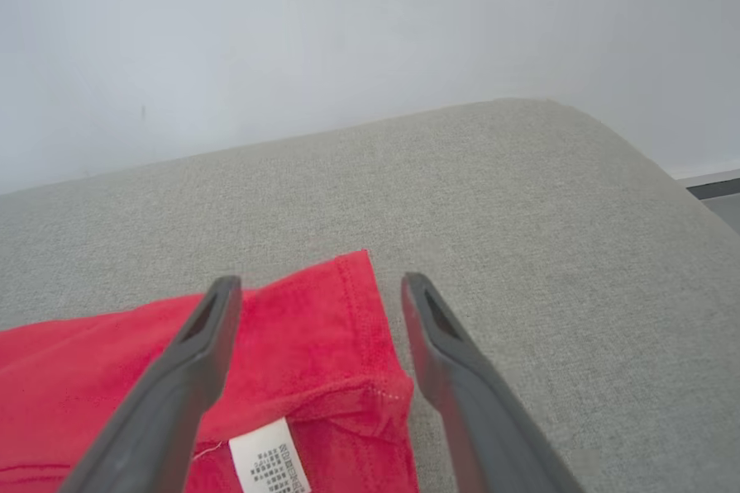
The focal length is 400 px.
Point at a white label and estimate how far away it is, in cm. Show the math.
Position in the image: (266, 462)
Edges: (239, 478), (299, 457)
Apparent size = √((299 - 239)² + (478 - 457)²) = 64 px
Physical size ≈ 2.7 cm
Distance = focal length · physical size / apparent size = 400 · 2.7 / 64 = 16.9 cm
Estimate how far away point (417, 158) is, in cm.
34.0
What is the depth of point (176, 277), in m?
0.268
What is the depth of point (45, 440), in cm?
19.5
